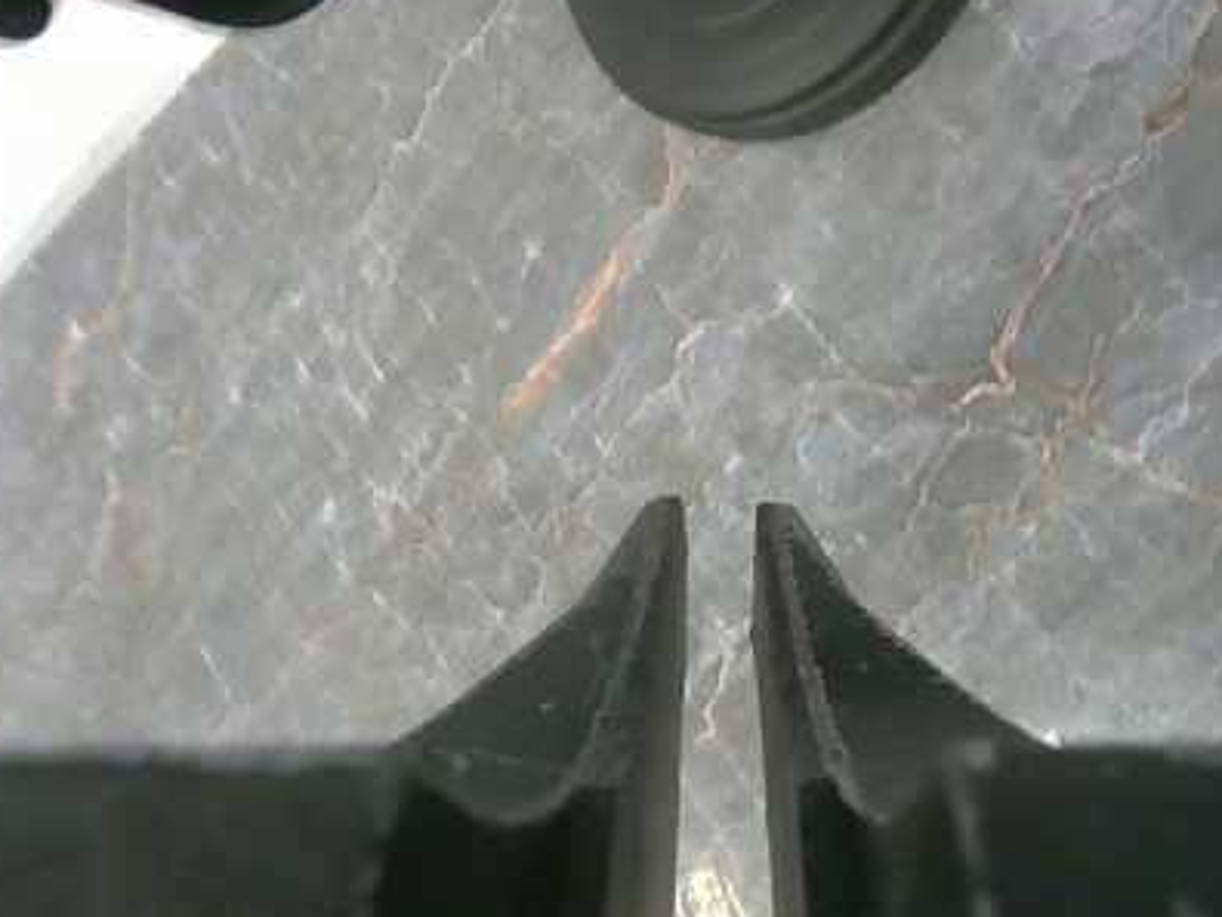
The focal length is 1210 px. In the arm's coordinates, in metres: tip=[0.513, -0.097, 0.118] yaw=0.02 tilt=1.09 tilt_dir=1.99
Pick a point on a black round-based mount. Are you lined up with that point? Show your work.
Black round-based mount: pixel (760, 10)
Going straight down, the gripper lands at: (1043, 507)
Offset right in the image ≈ -0.054 m
Offset up in the image ≈ 0.106 m
Image right, in the arm's axes = (cos(yaw), sin(yaw)) = (cos(0.02), sin(0.02)) = (1.000, 0.020)
Image up, in the arm's axes = (-sin(yaw), cos(yaw)) = (-0.020, 1.000)
Move = offset right × image right + offset up × image up = -0.054 × (1.000, 0.020) + 0.106 × (-0.020, 1.000) = (-0.056, 0.105) m
Goal = tip + move = (0.513, -0.097) + (-0.056, 0.105) = (0.457, 0.008) m
Distance to move = √((-0.056)² + 0.105²) = 0.119 m
Lined up (within 0.02 m)? 0.119 ≥ 0.02, so no
